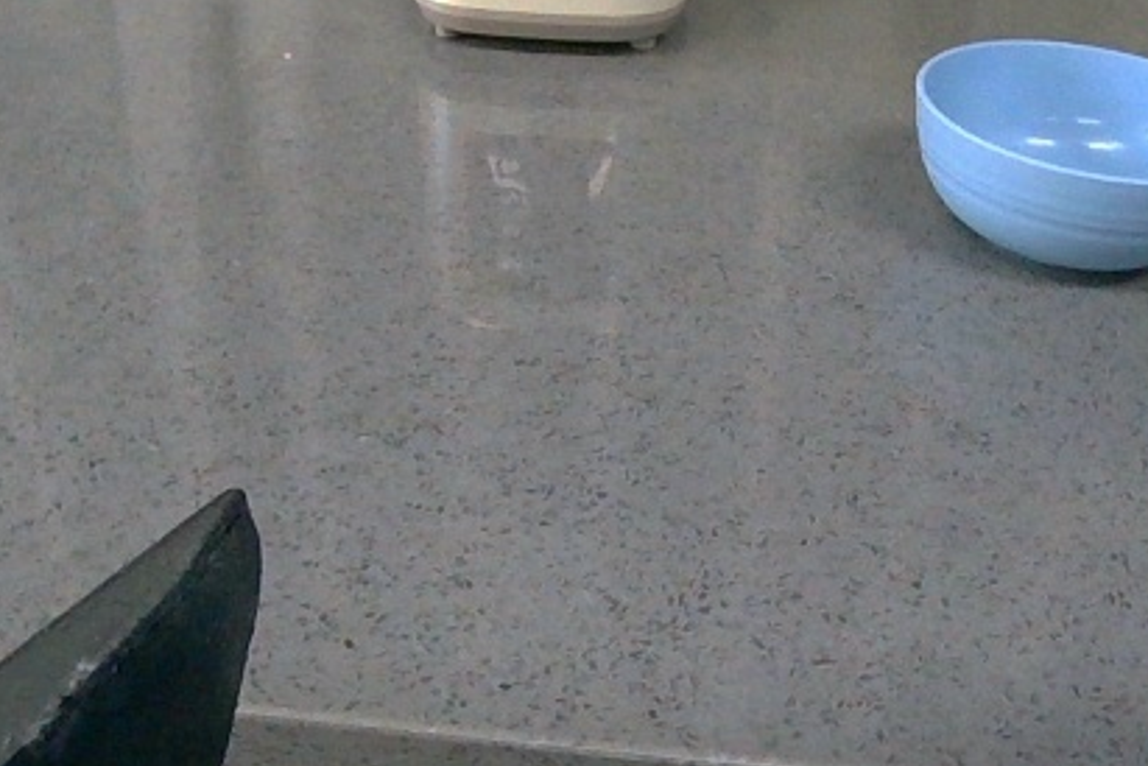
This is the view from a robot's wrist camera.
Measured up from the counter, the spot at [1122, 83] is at 4.7 centimetres.
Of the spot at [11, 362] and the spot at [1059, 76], the spot at [1059, 76] is higher.
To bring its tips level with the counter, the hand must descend 14.3 centimetres.
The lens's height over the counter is 21.5 centimetres.
